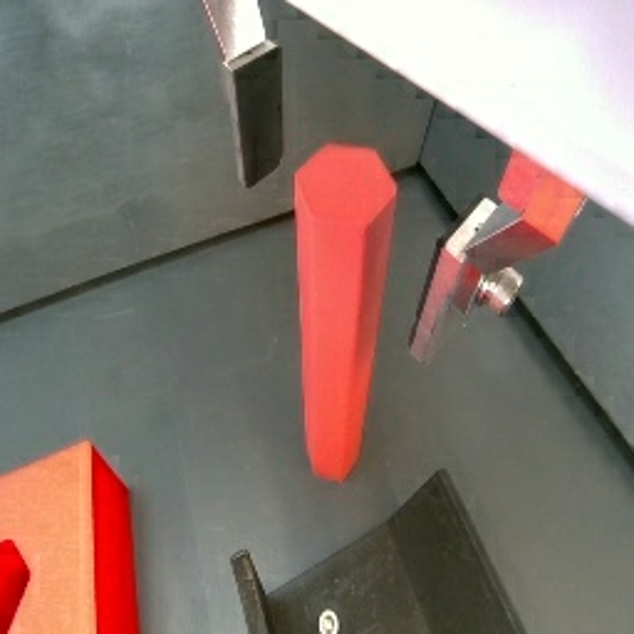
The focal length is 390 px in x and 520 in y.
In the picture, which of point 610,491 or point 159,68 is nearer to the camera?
point 610,491

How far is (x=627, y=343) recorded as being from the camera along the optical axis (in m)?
0.234

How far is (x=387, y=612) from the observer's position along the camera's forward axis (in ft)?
0.628

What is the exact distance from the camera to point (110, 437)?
245mm

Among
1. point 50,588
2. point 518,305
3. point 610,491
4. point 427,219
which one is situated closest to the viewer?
point 50,588

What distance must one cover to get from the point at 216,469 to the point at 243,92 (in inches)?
6.74

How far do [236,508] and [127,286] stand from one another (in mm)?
165

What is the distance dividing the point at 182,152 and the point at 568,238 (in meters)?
0.288

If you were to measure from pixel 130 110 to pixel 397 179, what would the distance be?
23.0 centimetres

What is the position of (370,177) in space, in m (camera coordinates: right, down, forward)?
(0.019, -0.034, 0.124)

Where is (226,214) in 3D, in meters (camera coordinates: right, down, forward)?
(-0.068, -0.065, 0.319)

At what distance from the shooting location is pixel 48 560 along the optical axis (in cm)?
16.5

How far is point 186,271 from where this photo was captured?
31.2 centimetres

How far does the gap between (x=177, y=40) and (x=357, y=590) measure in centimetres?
31.0

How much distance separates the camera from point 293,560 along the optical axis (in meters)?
0.210

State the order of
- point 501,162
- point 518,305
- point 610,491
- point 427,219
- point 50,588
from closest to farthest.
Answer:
point 50,588, point 610,491, point 518,305, point 501,162, point 427,219

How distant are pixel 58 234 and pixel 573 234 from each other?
0.371m

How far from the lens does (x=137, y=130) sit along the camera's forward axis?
0.968 ft

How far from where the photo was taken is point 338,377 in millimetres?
164

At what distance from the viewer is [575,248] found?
0.261m

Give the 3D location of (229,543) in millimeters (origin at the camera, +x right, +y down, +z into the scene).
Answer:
(-45, 93, 215)

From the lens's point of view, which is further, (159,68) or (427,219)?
(427,219)
